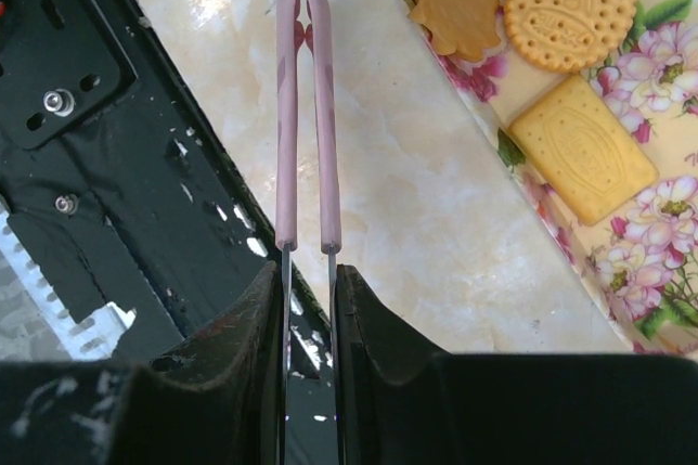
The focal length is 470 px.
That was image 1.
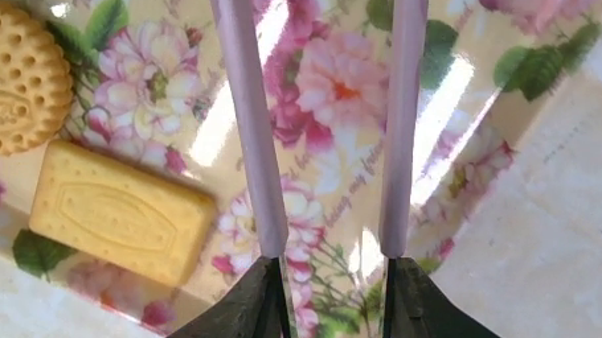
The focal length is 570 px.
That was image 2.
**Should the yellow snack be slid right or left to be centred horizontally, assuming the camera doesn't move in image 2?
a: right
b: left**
a

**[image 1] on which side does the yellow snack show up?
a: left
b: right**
b

